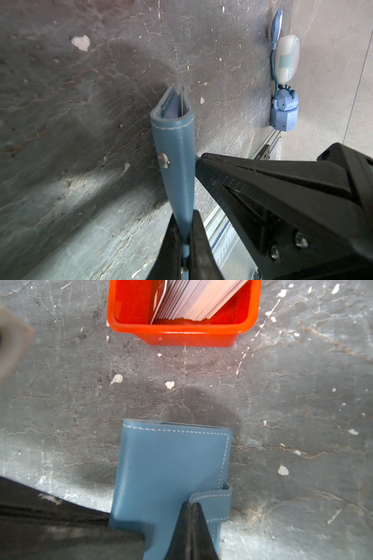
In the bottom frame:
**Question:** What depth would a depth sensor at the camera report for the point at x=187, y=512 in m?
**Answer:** In this image, the depth of the point at x=187, y=512 is roughly 0.082m.

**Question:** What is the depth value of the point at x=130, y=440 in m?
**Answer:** The range from the camera to the point at x=130, y=440 is 0.081m.

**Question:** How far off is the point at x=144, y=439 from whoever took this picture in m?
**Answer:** From where the picture was taken, the point at x=144, y=439 is about 0.082m away.

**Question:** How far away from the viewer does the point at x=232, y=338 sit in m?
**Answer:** The depth of the point at x=232, y=338 is 0.110m.

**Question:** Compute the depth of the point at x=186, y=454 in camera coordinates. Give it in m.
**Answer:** Along the camera's viewing axis, the point at x=186, y=454 is 0.089m out.

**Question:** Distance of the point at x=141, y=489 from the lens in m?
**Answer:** The point at x=141, y=489 sits 0.084m from the camera.

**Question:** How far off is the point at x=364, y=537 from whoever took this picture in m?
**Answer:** The point at x=364, y=537 lies at roughly 0.108m from the camera.

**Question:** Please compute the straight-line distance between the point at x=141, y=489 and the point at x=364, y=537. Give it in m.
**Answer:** In the real scene, the point at x=141, y=489 and the point at x=364, y=537 are separated by 0.160m, point to point.

